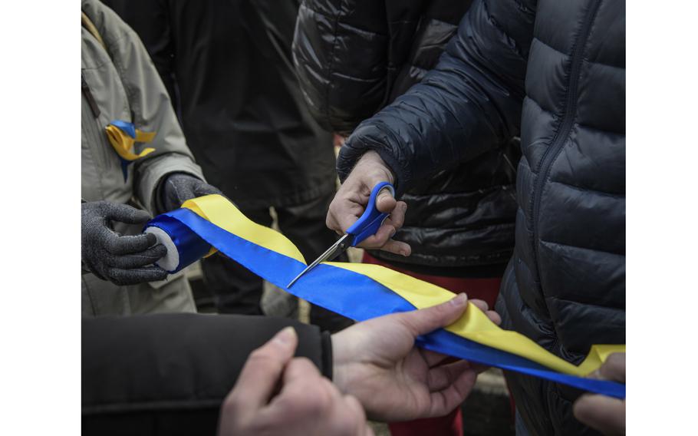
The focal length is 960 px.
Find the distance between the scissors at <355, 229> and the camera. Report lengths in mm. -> The camera is 1183 mm from the scissors at <355, 229>.
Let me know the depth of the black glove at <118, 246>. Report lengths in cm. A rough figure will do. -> Around 123 cm.
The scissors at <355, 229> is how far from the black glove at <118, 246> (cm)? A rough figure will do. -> Close to 31 cm.
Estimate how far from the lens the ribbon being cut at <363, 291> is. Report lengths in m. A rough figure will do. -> 1.13 m, roughly.
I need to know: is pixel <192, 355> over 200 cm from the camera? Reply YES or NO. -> NO
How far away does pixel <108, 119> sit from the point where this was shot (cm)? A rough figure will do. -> The camera is 139 cm from pixel <108, 119>.
